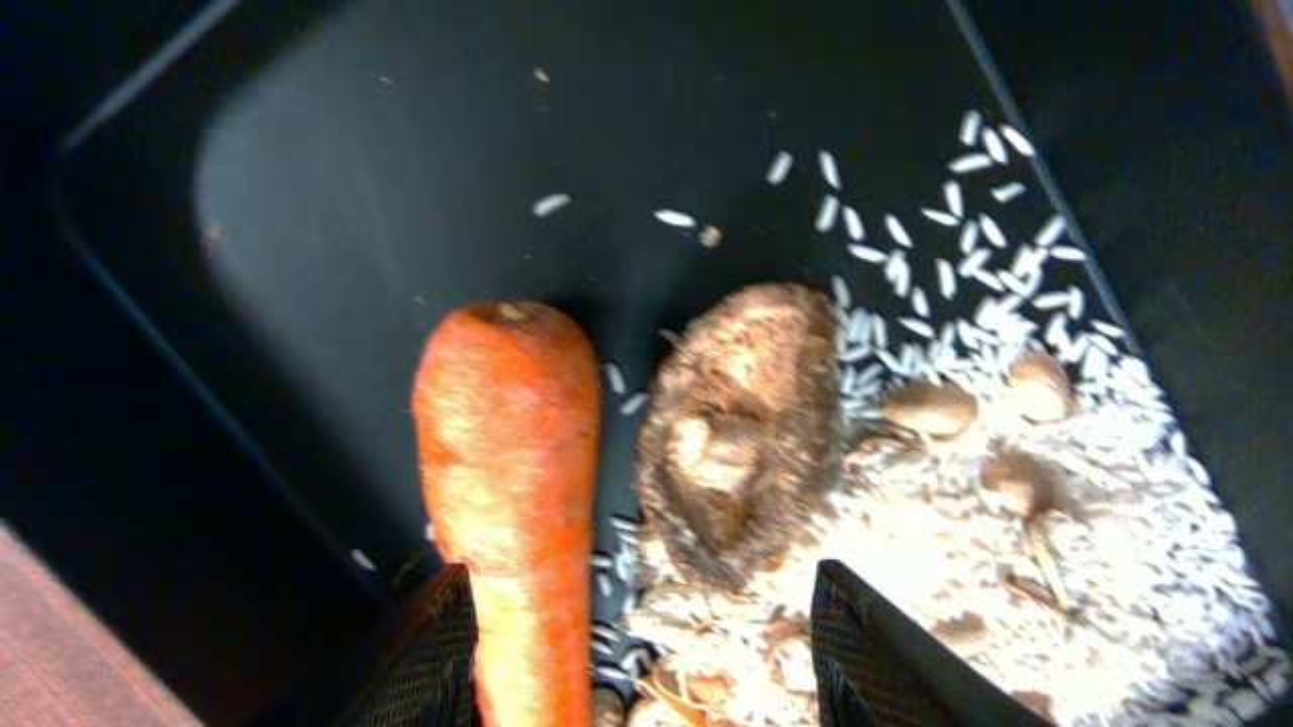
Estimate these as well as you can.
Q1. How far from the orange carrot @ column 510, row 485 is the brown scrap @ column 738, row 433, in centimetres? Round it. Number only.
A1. 4

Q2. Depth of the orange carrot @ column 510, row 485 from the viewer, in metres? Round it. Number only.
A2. 0.11

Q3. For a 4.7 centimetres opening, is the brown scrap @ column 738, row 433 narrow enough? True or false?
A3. true

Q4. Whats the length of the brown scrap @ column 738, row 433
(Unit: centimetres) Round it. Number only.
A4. 6

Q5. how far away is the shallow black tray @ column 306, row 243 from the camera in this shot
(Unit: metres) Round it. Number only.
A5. 0.13

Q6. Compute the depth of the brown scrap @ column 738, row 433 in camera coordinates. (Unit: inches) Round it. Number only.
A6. 4

